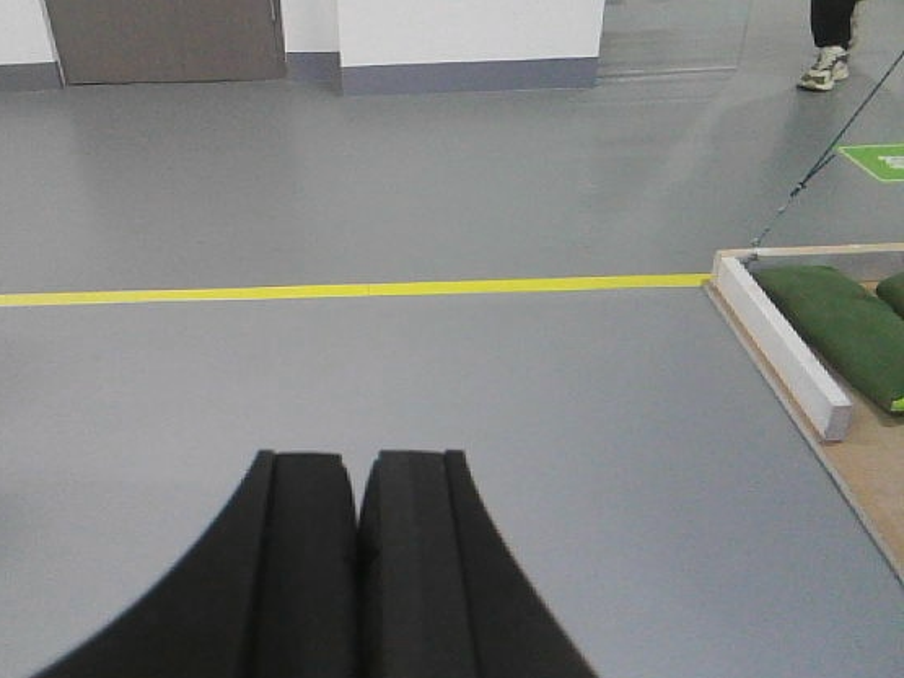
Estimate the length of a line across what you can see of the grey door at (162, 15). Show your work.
Actual span ≈ 92.4 cm
Edge pixels: (48, 15), (280, 15)
Span in the image = 280 − 48 = 232 px
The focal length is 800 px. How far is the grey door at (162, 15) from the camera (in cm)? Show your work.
Distance = focal length × actual span / span in the image = 800 × 92.4 / 232 = 318.6 cm
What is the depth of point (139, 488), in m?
1.36
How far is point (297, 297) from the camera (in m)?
1.85
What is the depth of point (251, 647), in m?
0.09
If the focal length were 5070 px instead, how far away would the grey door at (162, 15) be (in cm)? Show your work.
Distance = focal length × actual span / span in the image = 5070 × 92.4 / 232 = 2019.3 cm
